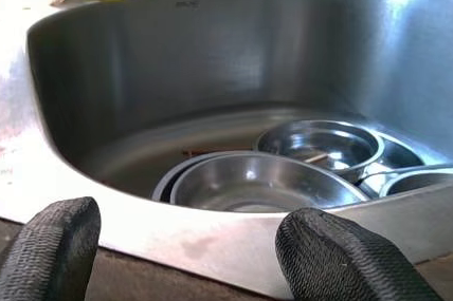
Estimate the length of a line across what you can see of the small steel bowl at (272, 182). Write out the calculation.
True size ≈ 15.7 cm
Endpoints: (176, 182), (346, 182)
Apparent size = 346 - 176 = 170 px
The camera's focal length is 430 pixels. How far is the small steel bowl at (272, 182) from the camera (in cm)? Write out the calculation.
Distance from the camera = focal length * true size / apparent size = 430 * 15.7 / 170 = 39.7 cm
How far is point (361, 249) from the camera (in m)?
0.074
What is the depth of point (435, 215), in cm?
12.4
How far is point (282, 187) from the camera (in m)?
0.414
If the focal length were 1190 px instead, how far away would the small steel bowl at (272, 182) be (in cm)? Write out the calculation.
Distance from the camera = focal length * true size / apparent size = 1190 * 15.7 / 170 = 109.9 cm
